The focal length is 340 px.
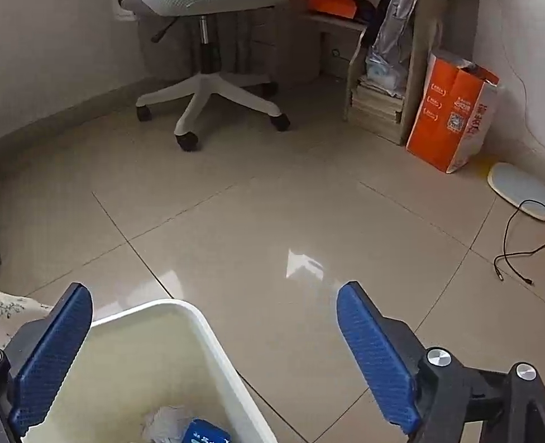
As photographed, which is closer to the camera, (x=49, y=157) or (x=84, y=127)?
(x=49, y=157)

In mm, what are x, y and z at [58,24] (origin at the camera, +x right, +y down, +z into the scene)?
(-743, -708, 911)

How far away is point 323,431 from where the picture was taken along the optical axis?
471 mm

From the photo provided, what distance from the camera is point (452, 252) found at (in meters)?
0.743

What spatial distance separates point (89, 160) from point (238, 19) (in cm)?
82.2

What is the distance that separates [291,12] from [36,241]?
4.014 ft

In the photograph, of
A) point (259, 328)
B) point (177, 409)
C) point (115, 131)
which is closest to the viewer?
point (177, 409)

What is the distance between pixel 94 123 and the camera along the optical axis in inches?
46.33

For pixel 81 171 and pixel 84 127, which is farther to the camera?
pixel 84 127

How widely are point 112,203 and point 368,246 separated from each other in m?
0.650

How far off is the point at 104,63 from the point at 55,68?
207 mm

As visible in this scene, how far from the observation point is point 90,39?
1.033 meters

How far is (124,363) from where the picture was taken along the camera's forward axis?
1.125 ft

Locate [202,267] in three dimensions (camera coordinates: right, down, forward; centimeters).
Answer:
(-14.4, 9.8, 70.6)

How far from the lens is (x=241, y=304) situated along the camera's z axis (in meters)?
0.646

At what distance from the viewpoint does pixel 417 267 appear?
0.714 metres

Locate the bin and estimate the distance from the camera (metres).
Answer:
[261,424], 0.247 metres

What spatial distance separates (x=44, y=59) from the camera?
94.4 cm
